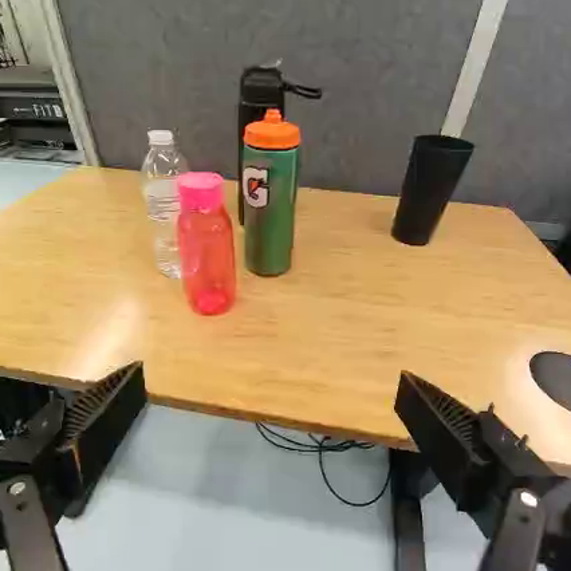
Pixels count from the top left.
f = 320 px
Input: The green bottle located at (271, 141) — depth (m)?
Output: Approx. 0.370 m
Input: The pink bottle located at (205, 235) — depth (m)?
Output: Approx. 0.350 m
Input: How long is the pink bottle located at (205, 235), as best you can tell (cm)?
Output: Approx. 17.2 cm
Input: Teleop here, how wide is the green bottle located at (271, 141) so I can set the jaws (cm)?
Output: Approx. 7.2 cm
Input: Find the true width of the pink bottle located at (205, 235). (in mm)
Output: Approx. 61 mm
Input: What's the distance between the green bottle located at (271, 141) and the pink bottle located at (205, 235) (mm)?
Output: Approx. 135 mm
